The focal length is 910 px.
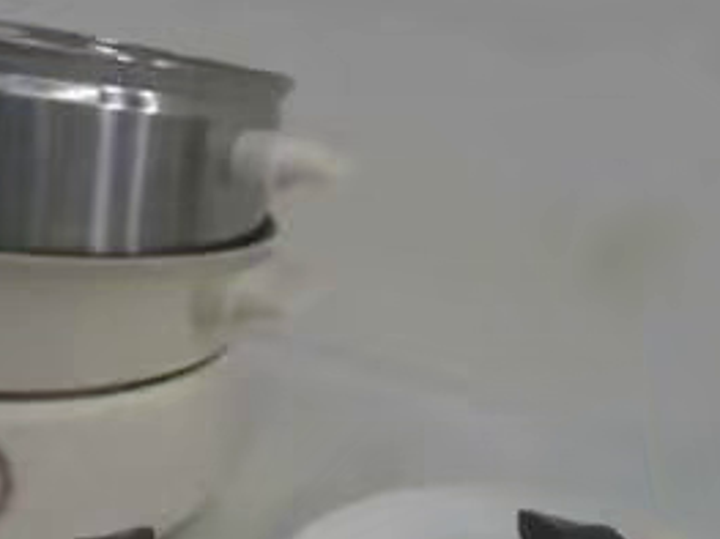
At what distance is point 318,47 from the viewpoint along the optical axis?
711 mm

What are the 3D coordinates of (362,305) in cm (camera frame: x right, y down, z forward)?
(0.1, 2.9, 70.7)

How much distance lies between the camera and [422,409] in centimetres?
69.1

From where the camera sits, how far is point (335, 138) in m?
0.70

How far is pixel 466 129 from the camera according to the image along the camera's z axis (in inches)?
26.60

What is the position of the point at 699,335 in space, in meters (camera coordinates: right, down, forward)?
(0.239, 0.047, 0.653)

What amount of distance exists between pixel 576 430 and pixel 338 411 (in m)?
0.18

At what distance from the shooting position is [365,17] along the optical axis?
703mm

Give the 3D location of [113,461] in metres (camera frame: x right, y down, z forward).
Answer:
(-0.090, 0.070, 0.320)

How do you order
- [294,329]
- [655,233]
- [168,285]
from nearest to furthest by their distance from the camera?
[168,285]
[655,233]
[294,329]

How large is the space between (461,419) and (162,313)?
1.336ft

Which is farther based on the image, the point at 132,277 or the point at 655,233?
the point at 655,233

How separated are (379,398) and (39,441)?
0.42m

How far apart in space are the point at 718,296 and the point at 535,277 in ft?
0.41

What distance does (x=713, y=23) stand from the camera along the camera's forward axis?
63.0 centimetres

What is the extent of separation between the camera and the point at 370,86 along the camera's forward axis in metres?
0.69

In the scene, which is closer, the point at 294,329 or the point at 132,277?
the point at 132,277

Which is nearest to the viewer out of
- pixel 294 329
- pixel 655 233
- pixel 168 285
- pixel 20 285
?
pixel 20 285

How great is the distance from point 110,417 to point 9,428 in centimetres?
3.6

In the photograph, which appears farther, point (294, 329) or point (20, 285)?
point (294, 329)

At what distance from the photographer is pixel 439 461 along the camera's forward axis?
0.62 metres

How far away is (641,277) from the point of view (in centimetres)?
65.8

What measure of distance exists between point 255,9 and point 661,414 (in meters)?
0.44
